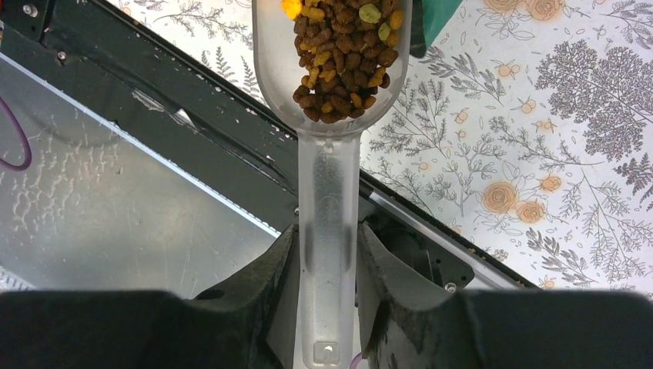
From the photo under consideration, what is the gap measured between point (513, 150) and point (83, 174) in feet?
1.843

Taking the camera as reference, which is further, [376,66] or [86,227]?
[86,227]

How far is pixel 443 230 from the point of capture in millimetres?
416

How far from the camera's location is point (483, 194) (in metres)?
0.393

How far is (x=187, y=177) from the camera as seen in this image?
1.448 feet

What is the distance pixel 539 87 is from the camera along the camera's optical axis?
34.8 cm

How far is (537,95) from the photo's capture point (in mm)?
351

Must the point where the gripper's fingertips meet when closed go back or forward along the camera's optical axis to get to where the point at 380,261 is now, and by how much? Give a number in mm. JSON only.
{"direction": "back", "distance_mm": 53}

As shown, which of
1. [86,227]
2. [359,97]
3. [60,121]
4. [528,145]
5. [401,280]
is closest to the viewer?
[401,280]

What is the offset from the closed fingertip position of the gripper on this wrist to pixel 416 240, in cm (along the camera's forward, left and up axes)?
(25.5, -10.7, -4.5)

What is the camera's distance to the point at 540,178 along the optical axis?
377 millimetres

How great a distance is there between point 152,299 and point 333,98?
95mm

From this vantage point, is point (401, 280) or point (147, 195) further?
point (147, 195)

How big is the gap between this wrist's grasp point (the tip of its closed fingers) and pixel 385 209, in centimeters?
27.2

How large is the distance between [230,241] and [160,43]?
0.264 meters

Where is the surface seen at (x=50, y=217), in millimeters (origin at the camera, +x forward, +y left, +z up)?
(499, 423, -44)

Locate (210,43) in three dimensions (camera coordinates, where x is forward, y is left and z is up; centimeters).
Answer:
(38.4, 13.8, 16.9)

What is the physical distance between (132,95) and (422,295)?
459 mm

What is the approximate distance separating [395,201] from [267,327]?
0.360m

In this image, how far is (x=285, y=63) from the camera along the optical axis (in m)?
0.118

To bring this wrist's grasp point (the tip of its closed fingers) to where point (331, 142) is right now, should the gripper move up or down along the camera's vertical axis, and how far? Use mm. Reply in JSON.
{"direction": "up", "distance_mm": 35}

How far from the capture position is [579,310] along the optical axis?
0.105ft

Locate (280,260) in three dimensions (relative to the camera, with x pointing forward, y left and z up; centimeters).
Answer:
(9.7, 1.4, -2.1)

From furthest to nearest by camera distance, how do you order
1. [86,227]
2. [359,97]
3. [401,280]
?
[86,227] → [359,97] → [401,280]

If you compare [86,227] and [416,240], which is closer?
[416,240]

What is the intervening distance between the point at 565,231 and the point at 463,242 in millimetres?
116

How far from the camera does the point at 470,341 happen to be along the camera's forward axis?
0.032 m
